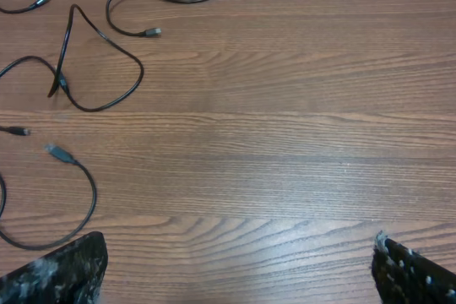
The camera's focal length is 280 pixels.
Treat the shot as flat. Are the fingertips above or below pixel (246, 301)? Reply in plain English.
The fingertips appear above pixel (246, 301) in the shot.
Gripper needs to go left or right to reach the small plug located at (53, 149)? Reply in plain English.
With respect to the fingers, the small plug located at (53, 149) is located on the left.
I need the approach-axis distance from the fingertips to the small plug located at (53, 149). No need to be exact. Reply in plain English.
Looking down the gripper's axis, the fingertips are behind the small plug located at (53, 149) by 11 inches.
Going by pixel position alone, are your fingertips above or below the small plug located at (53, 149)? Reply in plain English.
In the frame, the fingertips are below the small plug located at (53, 149).
